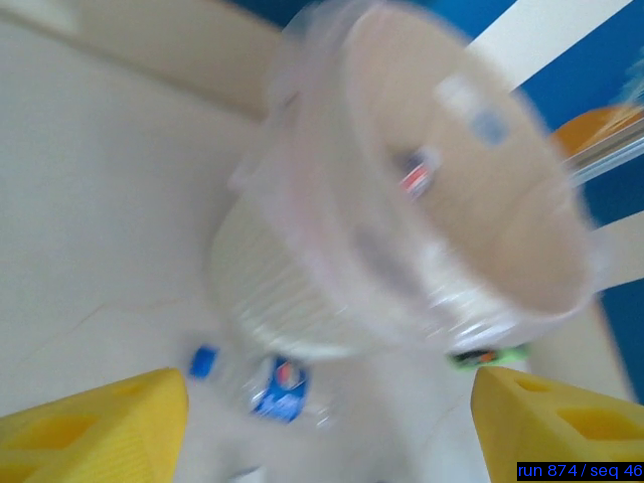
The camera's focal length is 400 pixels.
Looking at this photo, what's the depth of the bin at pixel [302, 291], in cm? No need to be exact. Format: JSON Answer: {"result_cm": 30}
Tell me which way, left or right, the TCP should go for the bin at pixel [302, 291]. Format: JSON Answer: {"result": "left"}
